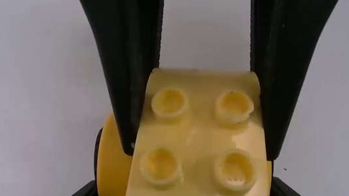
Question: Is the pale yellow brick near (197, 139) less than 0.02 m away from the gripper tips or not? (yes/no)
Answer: no

